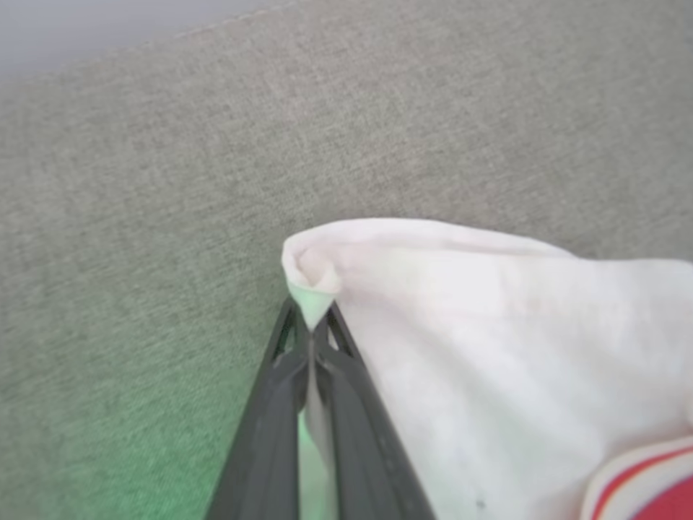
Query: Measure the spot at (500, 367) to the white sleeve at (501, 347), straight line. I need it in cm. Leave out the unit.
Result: 0.6
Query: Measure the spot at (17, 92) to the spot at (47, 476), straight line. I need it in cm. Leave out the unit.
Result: 11.6
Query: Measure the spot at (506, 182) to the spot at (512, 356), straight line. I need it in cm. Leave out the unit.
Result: 5.6
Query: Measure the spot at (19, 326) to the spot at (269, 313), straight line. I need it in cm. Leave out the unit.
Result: 6.7
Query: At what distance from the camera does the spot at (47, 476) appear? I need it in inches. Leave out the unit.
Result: 3.2
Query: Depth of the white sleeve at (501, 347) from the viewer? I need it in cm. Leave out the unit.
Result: 10.9
